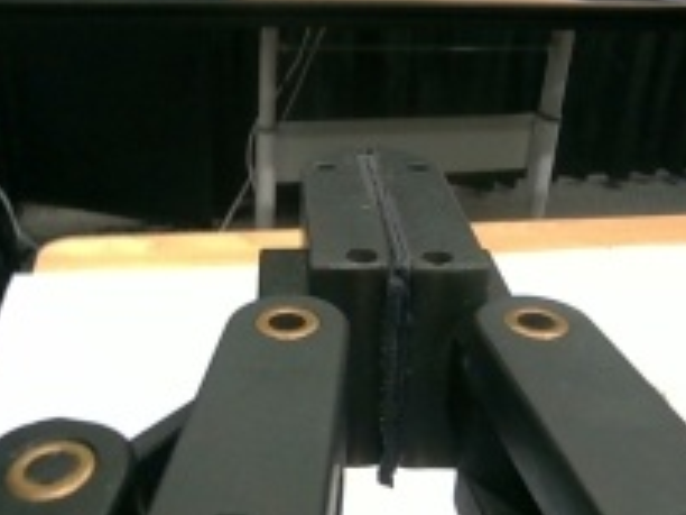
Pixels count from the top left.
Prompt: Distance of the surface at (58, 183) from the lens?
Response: Roughly 7 feet

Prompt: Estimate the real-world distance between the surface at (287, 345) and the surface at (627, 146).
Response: Roughly 10 feet

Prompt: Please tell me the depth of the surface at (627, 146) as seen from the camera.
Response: Roughly 9 feet

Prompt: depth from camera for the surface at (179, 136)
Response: Roughly 6 feet

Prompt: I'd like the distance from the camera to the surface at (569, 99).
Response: Roughly 9 feet

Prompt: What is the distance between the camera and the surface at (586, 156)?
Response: Roughly 9 feet

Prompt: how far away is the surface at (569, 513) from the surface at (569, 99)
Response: Roughly 9 feet

